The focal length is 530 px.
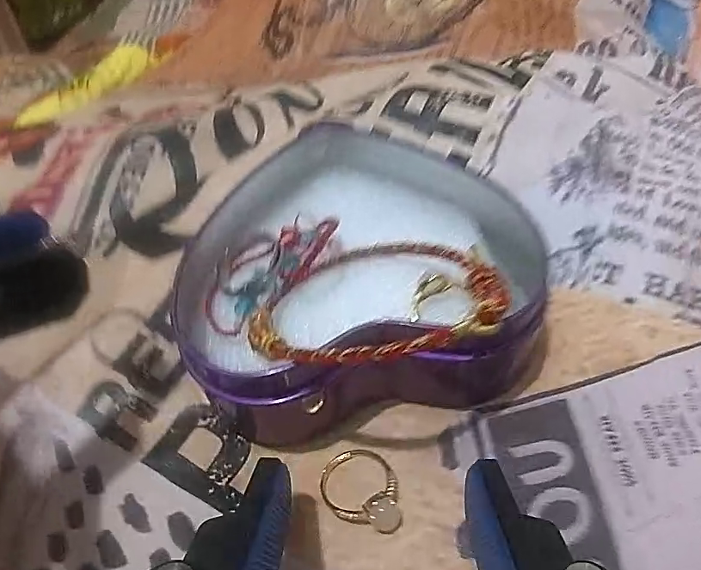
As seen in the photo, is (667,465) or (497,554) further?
(667,465)

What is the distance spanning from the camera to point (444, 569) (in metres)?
0.110

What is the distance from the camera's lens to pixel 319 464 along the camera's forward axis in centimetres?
13.6

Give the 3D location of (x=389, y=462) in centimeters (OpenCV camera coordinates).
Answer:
(1.0, 4.6, 13.4)

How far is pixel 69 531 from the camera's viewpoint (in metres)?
0.122

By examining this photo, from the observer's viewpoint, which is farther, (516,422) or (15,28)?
(15,28)

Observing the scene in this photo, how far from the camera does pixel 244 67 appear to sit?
462 mm

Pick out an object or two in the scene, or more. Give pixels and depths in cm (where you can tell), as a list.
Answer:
- pale stone [361, 491]: 12.9 cm
- red-and-gold twisted bracelet [380, 345]

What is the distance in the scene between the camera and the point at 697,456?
114mm

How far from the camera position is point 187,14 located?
0.851 metres

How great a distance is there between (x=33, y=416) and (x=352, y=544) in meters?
0.107

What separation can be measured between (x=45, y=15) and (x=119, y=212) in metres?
1.567

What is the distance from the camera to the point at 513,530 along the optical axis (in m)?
0.085

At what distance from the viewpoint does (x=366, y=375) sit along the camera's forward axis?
12.8 centimetres

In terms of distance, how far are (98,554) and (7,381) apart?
8.2 centimetres

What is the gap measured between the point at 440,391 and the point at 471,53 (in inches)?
12.53

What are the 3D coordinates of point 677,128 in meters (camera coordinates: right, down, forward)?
(0.142, -0.073, 0.195)

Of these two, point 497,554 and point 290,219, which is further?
point 290,219
